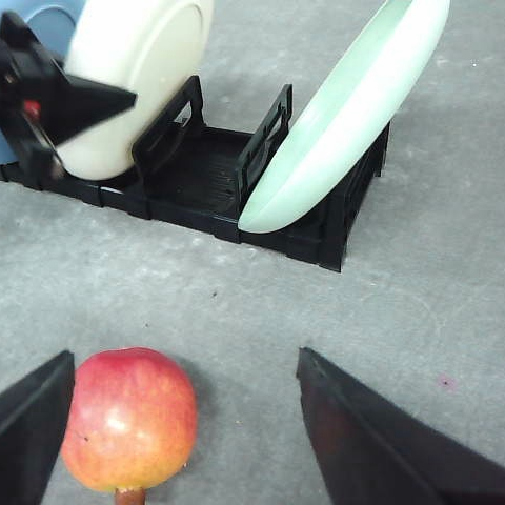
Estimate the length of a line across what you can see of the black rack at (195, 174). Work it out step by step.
Real size: about 12.9 cm
Edges: (160, 219), (197, 78)
Size in pixels = sqrt((197 - 160)^2 + (219 - 78)^2) = 146 px
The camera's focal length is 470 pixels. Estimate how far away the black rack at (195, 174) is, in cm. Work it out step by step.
Depth = focal length * real size / size in pixels = 470 * 12.9 / 146 = 41.5 cm
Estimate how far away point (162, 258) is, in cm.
39.0
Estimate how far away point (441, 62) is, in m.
0.475
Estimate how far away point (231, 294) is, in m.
0.354
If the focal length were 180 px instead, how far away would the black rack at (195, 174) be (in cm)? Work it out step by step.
Depth = focal length * real size / size in pixels = 180 * 12.9 / 146 = 15.9 cm
